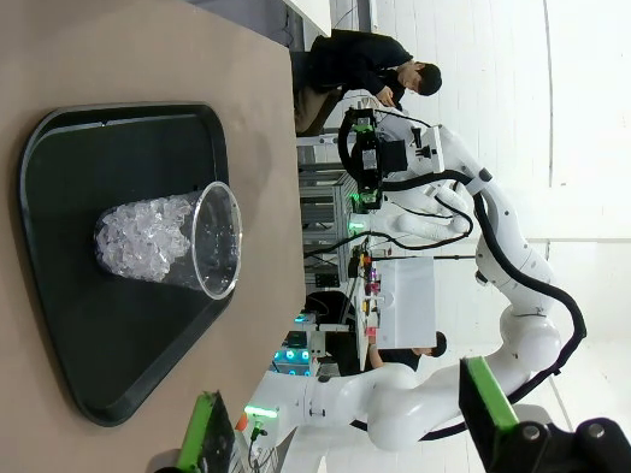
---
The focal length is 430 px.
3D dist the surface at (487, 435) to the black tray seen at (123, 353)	1.2 feet
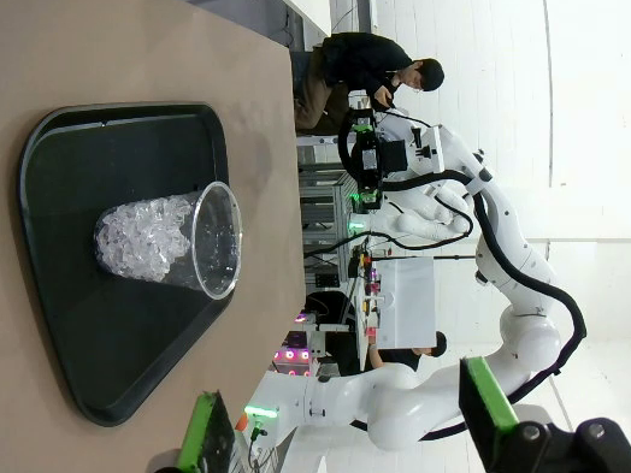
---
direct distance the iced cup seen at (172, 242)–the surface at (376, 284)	8.6 feet
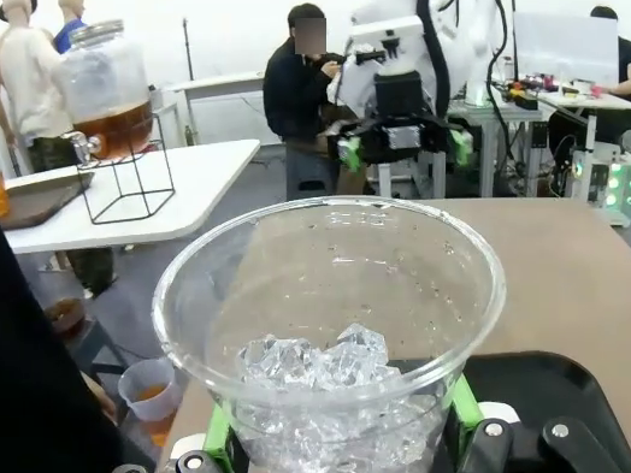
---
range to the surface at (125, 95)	2.3 feet
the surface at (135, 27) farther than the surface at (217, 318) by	10.7 feet
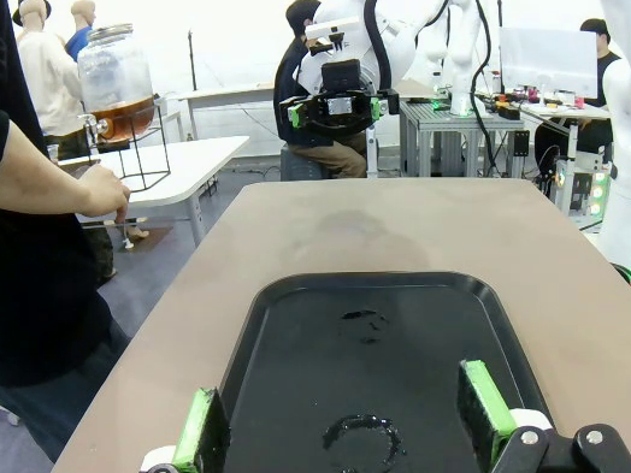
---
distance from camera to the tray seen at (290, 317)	1.5 feet
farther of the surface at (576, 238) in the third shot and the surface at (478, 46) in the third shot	The surface at (478, 46) in the third shot
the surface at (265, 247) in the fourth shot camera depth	2.0 feet
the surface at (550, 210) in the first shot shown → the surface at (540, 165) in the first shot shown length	1.5 feet
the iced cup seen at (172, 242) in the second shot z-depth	1.0 feet
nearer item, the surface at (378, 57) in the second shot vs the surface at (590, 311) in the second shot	The surface at (378, 57) in the second shot
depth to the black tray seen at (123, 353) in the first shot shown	1.2 feet
